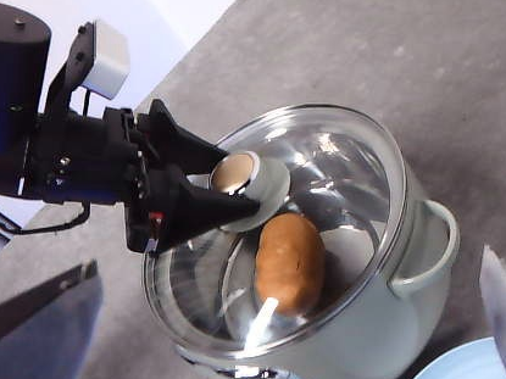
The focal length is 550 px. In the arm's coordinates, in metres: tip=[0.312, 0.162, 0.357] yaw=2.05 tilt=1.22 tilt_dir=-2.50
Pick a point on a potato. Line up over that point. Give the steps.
Potato: at (290, 255)
Going straight down, the gripper lands: below the picture
Error right in the picture: about -0.101 m
Error up in the picture: about 0.197 m
Picture right, in the arm's axes = (cos(yaw), sin(yaw)) = (cos(2.05), sin(2.05)) = (-0.461, 0.887)
Picture up, in the arm's axes = (-sin(yaw), cos(yaw)) = (-0.887, -0.461)
Move = error right * picture right + error up * picture up = -0.101 * (-0.461, 0.887) + 0.197 * (-0.887, -0.461) = (-0.128, -0.180) m
New position = tip + move = (0.312, 0.162) + (-0.128, -0.180) = (0.184, -0.018) m
Distance to move = sqrt((-0.128)^2 + (-0.180)^2) = 0.221 m
Lined up already (within 0.02 m)? 0.221 >= 0.02, so no
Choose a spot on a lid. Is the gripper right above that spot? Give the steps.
Lid: at (342, 159)
Going straight down, the gripper lands: below the picture
Error right in the picture: about -0.050 m
Error up in the picture: about 0.287 m
Picture right, in the arm's axes = (cos(yaw), sin(yaw)) = (cos(2.05), sin(2.05)) = (-0.461, 0.887)
Picture up, in the arm's axes = (-sin(yaw), cos(yaw)) = (-0.887, -0.461)
Move = error right * picture right + error up * picture up = -0.050 * (-0.461, 0.887) + 0.287 * (-0.887, -0.461) = (-0.232, -0.177) m
New position = tip + move = (0.312, 0.162) + (-0.232, -0.177) = (0.080, -0.015) m
Distance to move = sqrt((-0.232)^2 + (-0.177)^2) = 0.292 m
Lined up (within 0.02 m)? 0.292 >= 0.02, so no
